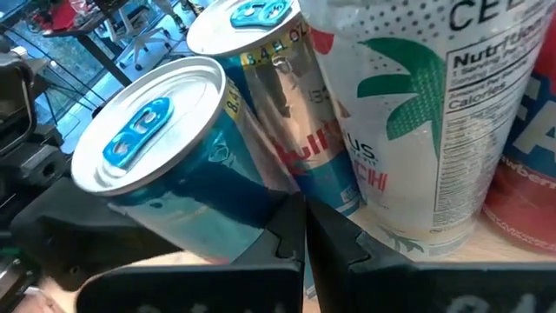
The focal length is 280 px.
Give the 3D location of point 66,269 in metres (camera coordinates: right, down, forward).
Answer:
(-0.106, 0.055, 0.136)

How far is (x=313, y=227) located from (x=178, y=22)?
3679 millimetres

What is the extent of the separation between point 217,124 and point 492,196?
133 millimetres

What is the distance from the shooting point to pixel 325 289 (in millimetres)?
77

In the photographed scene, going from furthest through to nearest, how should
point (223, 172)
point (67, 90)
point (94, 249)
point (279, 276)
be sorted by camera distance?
point (67, 90) → point (94, 249) → point (223, 172) → point (279, 276)

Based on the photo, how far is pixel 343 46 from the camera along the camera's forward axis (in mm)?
63

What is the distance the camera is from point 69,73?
8.960ft

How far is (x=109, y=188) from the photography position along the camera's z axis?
0.069 metres

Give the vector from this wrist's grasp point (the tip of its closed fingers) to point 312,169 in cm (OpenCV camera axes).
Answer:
(0.4, -1.2, 2.9)

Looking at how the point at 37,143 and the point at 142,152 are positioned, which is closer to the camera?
the point at 142,152

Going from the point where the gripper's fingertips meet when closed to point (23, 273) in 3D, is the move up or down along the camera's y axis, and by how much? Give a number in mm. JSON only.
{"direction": "down", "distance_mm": 35}

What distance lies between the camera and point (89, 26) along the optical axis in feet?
5.934

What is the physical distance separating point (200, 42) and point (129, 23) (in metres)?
3.298

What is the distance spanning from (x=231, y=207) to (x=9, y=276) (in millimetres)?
120

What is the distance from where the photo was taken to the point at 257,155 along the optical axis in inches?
3.56

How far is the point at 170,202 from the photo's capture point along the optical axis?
0.075 m

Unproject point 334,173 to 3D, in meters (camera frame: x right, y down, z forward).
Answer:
(0.026, 0.009, 0.146)

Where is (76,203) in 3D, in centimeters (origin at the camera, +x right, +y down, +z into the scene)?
(-9.9, 2.2, 13.3)

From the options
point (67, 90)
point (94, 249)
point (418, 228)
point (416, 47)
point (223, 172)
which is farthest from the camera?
point (67, 90)

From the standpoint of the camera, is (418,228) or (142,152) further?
(418,228)

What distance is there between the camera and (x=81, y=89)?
287.5 cm

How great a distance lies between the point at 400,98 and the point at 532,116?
0.056 metres

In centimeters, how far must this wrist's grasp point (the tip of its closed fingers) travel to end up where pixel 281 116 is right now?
3.6

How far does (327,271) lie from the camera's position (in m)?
0.074

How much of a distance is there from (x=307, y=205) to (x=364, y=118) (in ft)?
0.111

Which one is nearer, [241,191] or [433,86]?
[433,86]

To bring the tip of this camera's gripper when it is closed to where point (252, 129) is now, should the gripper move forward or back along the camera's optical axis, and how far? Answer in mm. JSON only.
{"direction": "back", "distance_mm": 21}
